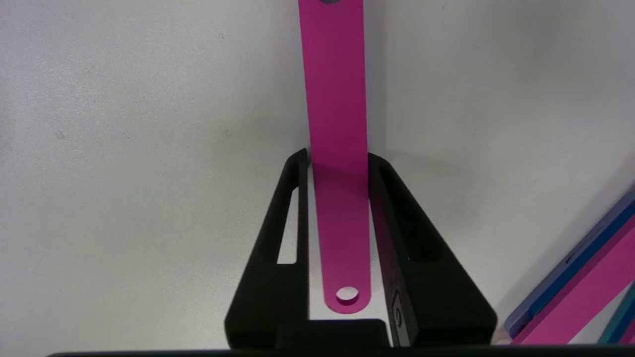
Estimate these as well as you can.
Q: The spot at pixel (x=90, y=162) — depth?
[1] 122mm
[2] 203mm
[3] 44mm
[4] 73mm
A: 1
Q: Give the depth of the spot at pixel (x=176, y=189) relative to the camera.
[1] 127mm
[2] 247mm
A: 1
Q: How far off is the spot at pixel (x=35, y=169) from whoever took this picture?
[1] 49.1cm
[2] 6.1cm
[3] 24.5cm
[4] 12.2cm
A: 4
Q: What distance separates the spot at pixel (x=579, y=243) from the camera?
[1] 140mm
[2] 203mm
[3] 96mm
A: 1
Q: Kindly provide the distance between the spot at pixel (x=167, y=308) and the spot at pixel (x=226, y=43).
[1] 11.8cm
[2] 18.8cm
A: 1
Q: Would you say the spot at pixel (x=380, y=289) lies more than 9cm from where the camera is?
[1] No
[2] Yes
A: 2
